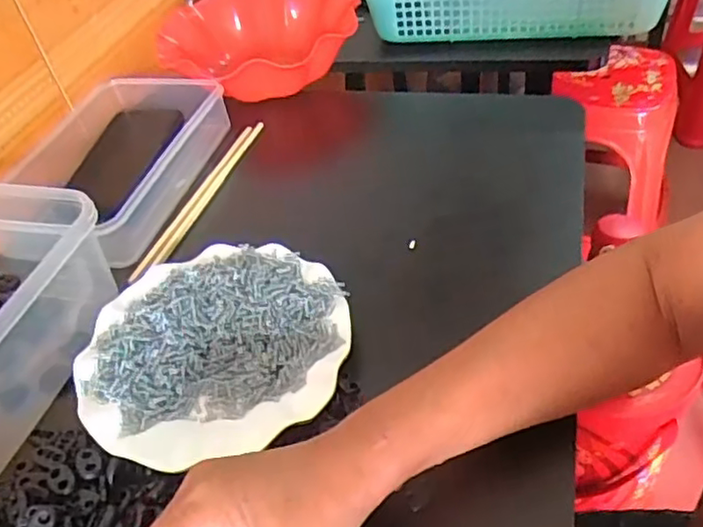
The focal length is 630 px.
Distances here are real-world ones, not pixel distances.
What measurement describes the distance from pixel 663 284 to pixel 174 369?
0.315 meters

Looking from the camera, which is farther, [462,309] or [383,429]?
[462,309]

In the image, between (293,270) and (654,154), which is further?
(654,154)

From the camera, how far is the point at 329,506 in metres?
0.303

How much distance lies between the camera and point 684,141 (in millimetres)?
1696

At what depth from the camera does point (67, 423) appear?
43.6 cm

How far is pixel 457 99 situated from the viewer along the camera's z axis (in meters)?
0.677

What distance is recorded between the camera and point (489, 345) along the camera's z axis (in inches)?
14.12

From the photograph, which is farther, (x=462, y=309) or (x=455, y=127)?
(x=455, y=127)

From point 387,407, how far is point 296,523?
0.074 meters

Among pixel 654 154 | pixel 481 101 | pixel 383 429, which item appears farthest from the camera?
pixel 654 154

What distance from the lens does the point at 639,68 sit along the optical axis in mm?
1236

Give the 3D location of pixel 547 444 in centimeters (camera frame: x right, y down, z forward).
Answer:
(11.3, 10.5, 36.1)

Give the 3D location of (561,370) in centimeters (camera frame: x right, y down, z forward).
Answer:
(11.6, 5.9, 34.7)

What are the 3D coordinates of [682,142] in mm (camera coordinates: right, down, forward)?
(906, -331, 1699)

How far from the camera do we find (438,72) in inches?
28.96

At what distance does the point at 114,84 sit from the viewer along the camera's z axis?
69.6 cm

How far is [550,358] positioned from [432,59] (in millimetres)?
492

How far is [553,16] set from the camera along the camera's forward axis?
0.685 metres

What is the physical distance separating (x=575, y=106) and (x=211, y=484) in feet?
1.671

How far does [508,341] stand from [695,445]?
0.892 m

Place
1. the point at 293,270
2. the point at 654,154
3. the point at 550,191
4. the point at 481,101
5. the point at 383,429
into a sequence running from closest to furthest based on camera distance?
the point at 383,429 < the point at 293,270 < the point at 550,191 < the point at 481,101 < the point at 654,154

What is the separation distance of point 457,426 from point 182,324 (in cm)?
21.8
